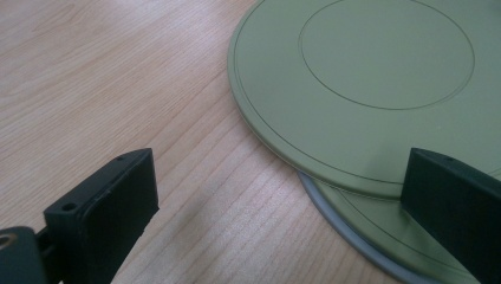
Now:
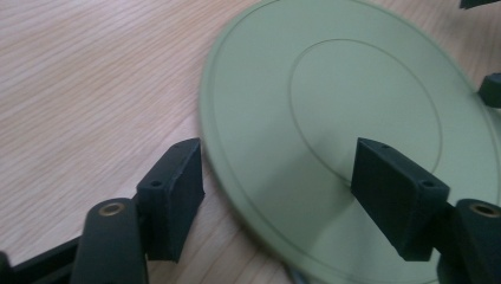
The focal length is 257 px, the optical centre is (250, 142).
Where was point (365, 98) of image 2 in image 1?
[375, 35]
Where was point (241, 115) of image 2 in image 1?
[257, 60]
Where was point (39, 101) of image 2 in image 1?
[129, 74]
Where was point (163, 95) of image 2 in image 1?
[205, 61]
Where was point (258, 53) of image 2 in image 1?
[273, 18]
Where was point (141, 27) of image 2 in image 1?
[192, 23]
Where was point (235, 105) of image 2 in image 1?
[253, 55]
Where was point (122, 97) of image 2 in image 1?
[177, 66]
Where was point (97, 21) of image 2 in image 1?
[164, 24]
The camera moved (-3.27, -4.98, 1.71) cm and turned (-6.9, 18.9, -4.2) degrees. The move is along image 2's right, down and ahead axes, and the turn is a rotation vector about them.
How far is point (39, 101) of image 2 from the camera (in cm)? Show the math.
In image 1: (129, 74)
Lens distortion: small
Corrected for the turn = (129, 74) rotated by (6.9, -18.9, 4.2) degrees = (-1, 1)
Shift in y = 1 - 101 = -100 px
Pixels from centre = 1 - 142 = -141 px
Depth = (focal length · move down - pixels from centre · move ahead) / shift = (257 · (-4.98) - (-141) · 1.71) / (-100) = (-1279.86 - (-241.11)) / (-100) = -1038.75 / (-100) = 10.4 cm
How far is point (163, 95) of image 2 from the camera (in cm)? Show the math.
In image 1: (205, 61)
Lens distortion: small
Corrected for the turn = (205, 61) rotated by (6.9, -18.9, 4.2) degrees = (112, 5)
Shift in y = 5 - 95 = -90 px
Pixels from centre = 5 - 142 = -137 px
Depth = (focal length · move down - pixels from centre · move ahead) / shift = (257 · (-4.98) - (-137) · 1.71) / (-90) = (-1279.86 - (-234.27)) / (-90) = -1045.59 / (-90) = 11.6 cm
